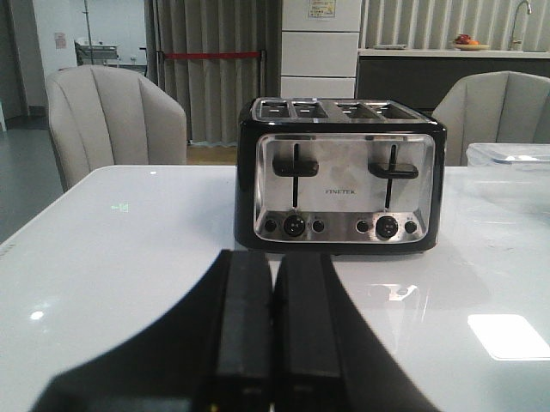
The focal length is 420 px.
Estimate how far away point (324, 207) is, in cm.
52.6
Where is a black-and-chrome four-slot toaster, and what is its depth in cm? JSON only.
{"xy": [343, 176], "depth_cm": 51.5}
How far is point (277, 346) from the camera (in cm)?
7.9
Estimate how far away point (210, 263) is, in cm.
52.4
